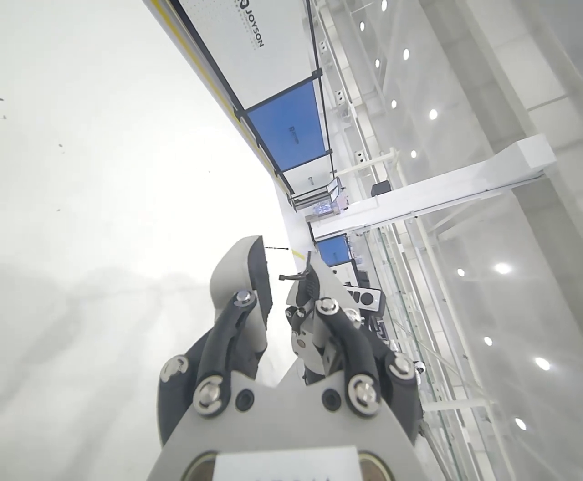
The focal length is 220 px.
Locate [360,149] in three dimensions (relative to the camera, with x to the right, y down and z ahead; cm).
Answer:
(171.1, -246.1, 481.7)

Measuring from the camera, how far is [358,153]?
4818 millimetres

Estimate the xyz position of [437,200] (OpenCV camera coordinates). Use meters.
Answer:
(2.263, -0.812, 3.079)

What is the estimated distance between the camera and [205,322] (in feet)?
0.770

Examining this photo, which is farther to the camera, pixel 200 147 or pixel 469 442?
pixel 469 442

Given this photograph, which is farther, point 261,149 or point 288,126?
point 261,149

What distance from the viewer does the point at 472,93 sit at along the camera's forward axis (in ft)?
9.048

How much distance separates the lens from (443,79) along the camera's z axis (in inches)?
122.02

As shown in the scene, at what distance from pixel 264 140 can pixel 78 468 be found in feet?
10.102

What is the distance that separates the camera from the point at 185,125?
297 mm

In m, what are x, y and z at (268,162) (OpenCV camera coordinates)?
(-0.288, -1.421, 3.188)

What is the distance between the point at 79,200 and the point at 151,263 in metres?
0.069

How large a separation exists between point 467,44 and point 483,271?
333.7cm

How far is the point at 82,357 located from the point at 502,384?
5577 millimetres

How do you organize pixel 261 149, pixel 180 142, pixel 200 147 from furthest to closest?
pixel 261 149 → pixel 200 147 → pixel 180 142

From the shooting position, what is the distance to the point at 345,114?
4.690m

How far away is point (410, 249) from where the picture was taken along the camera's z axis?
501.7 cm

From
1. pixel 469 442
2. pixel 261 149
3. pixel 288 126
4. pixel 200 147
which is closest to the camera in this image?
pixel 200 147

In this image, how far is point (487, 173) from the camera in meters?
2.586

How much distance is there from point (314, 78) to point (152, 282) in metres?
2.580

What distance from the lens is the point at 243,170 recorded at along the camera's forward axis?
48.8 cm

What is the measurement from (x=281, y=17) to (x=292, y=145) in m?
1.521
